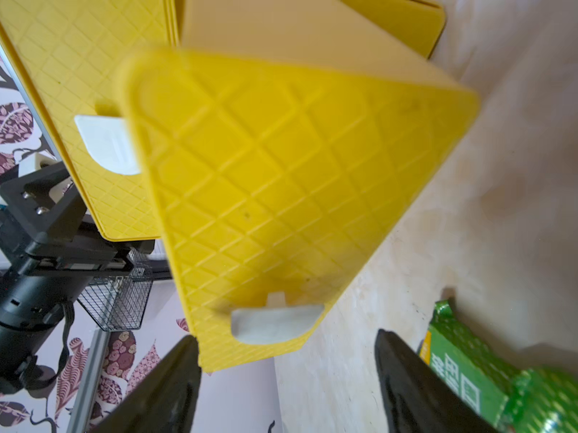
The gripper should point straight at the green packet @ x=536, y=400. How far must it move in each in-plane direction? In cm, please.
right by 9.5 cm; down by 1.6 cm
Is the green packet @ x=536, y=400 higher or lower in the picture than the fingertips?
lower
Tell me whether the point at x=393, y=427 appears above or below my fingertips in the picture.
below
